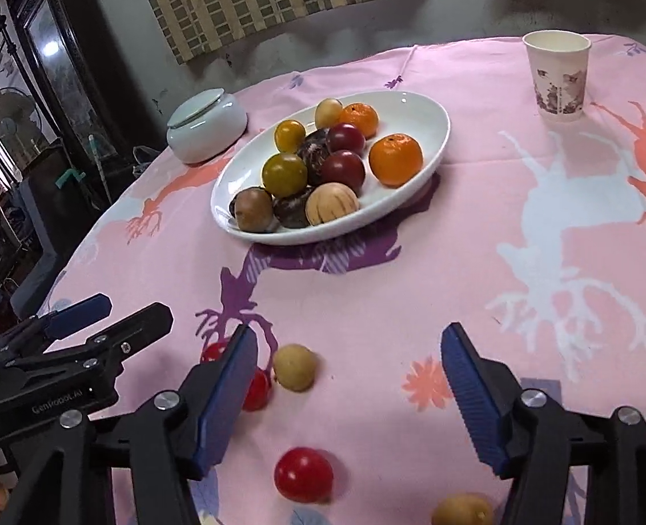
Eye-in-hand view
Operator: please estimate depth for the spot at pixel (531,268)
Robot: Approximately 20.0 centimeters.
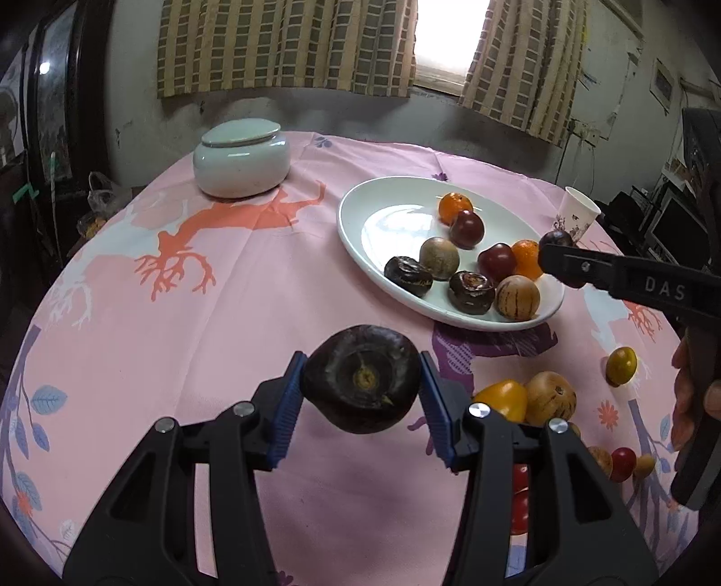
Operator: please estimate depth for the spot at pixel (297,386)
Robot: Approximately 9.9 centimeters.
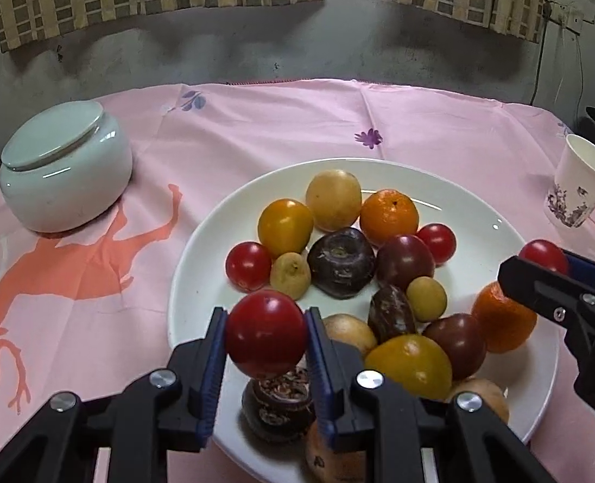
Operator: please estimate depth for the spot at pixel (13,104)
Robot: Approximately 73.4 centimeters.
